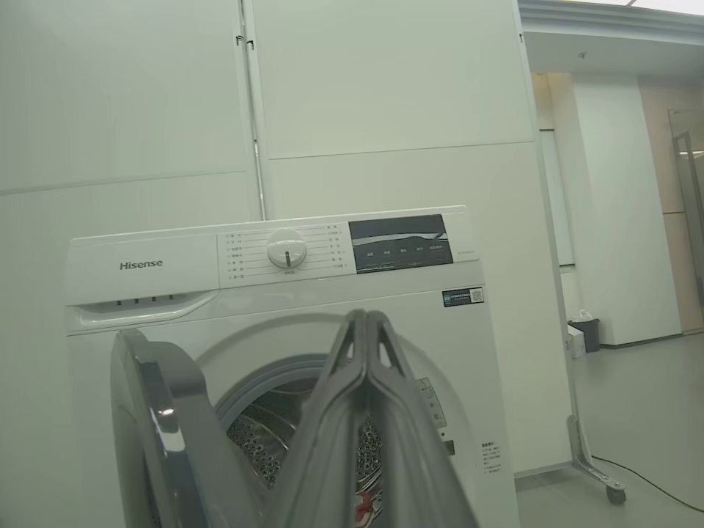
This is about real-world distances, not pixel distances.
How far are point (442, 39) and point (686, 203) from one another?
3292 mm

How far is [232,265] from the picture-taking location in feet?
1.49

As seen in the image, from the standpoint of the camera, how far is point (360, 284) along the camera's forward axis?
1.567ft

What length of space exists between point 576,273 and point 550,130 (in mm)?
1325

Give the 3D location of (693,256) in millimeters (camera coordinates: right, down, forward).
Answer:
(2954, -65, 2964)

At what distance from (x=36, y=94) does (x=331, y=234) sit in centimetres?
100.4

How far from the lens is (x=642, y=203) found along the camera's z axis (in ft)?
9.73

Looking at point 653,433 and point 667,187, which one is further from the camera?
point 667,187

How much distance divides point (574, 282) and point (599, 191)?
32.04 inches

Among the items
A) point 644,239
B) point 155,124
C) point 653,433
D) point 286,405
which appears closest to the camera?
point 286,405

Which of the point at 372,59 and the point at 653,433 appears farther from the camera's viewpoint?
the point at 653,433

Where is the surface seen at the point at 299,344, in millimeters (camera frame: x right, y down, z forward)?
(-68, 106, 471)

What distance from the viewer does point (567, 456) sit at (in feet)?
3.65

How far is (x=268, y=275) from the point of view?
46.1 centimetres

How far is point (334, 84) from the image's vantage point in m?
1.02

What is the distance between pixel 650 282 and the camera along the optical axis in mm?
2919

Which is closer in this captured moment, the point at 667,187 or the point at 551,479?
the point at 551,479

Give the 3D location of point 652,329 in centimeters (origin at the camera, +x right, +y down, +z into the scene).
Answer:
(249.9, 55.1, 289.2)

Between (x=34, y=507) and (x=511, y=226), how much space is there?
58.00 inches

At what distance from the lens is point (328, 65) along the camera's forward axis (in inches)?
40.18

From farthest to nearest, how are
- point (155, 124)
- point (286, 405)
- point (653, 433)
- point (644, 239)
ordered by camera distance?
point (644, 239) → point (653, 433) → point (155, 124) → point (286, 405)

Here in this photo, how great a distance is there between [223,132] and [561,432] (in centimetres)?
134.6

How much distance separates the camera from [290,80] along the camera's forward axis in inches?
39.64
